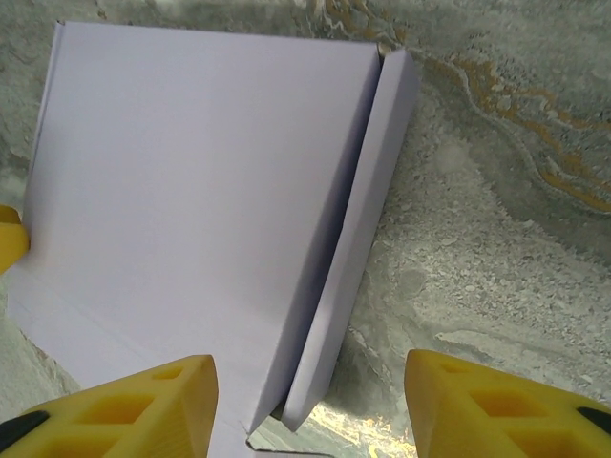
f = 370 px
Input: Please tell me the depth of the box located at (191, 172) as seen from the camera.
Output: Close to 153 mm.
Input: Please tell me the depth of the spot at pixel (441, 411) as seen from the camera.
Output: Close to 71 mm.
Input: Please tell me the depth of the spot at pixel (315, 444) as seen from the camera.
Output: Close to 178 mm.
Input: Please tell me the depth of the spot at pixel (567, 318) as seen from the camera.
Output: Close to 135 mm.
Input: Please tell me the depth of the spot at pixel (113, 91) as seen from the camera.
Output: Close to 180 mm.
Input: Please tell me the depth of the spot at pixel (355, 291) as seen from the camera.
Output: Close to 165 mm.
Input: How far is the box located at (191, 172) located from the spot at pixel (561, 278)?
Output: 148 mm
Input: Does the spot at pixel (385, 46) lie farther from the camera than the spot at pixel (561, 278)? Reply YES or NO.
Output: YES
